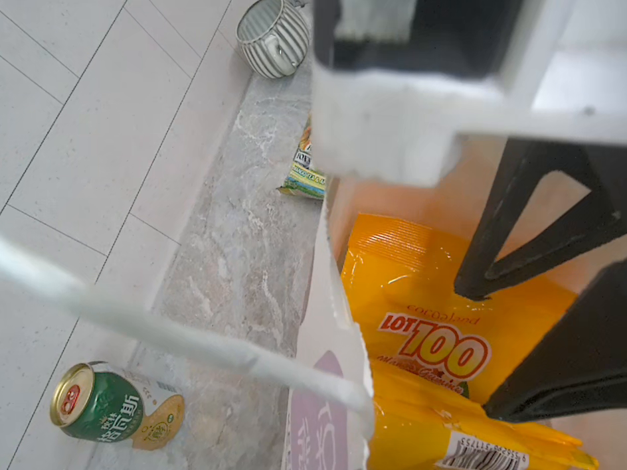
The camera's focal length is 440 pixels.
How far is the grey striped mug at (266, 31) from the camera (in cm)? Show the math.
Physical size: about 11.8 cm
Edge pixels: (246, 11), (300, 64)
Size in the image = sqrt((300 - 246)^2 + (64 - 11)^2) = 76 px
Depth = focal length * physical size / size in the image = 440 * 11.8 / 76 = 68.3 cm
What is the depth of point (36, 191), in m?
0.499
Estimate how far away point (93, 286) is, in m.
0.553
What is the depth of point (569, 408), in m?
0.128
